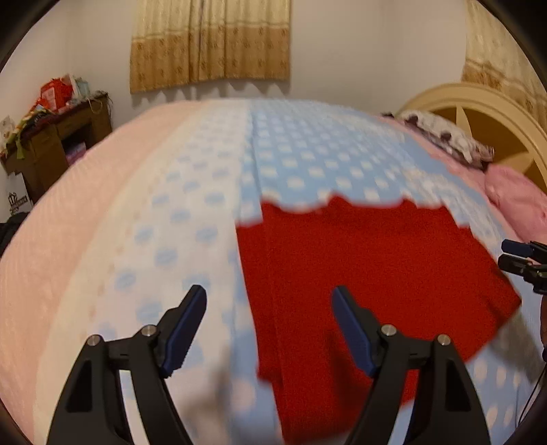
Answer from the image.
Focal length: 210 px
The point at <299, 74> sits 1.517 m from the camera.
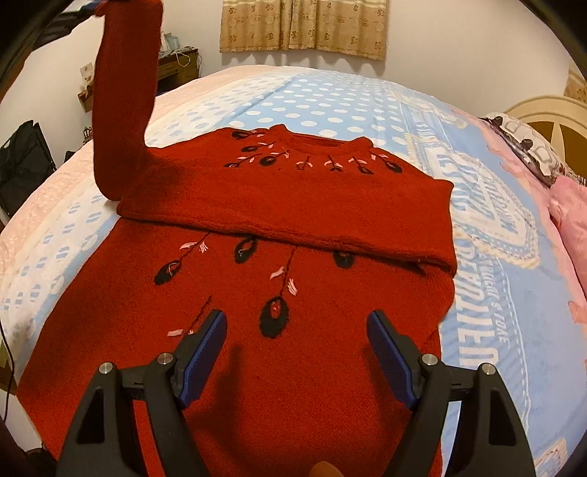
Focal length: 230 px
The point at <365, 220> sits 0.201 m from the camera.
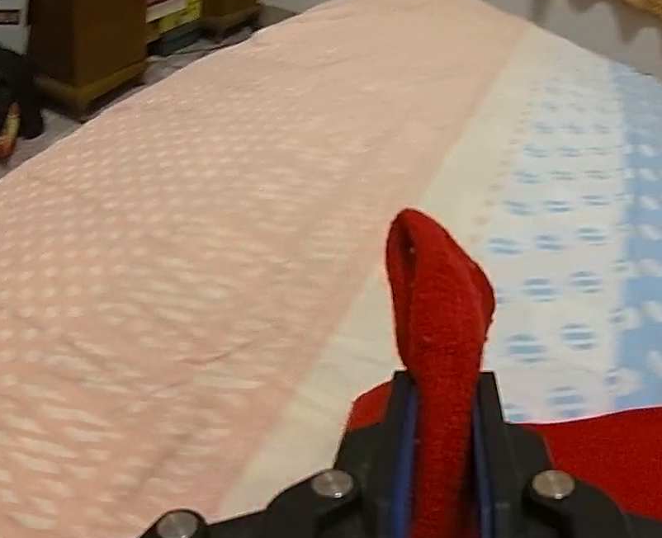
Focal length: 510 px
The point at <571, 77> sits 0.841 m from the camera.
